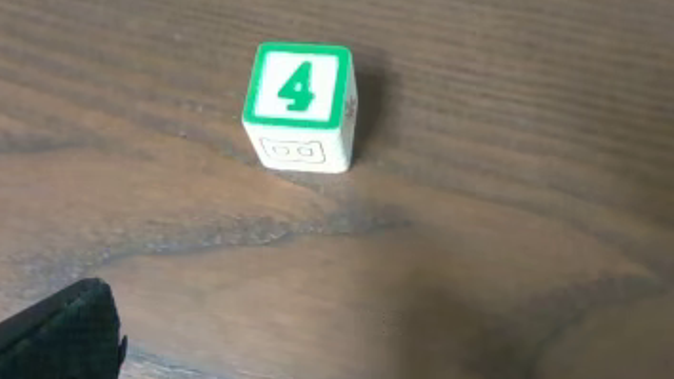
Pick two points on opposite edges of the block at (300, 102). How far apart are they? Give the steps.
True size ~ 4.1 cm
Endpoints: (296, 171), (304, 45)
Apparent size = sqrt((304 - 296)**2 + (171 - 45)**2) = 126 px
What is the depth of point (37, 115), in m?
0.215
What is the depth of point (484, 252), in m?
0.191
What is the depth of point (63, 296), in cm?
8.6
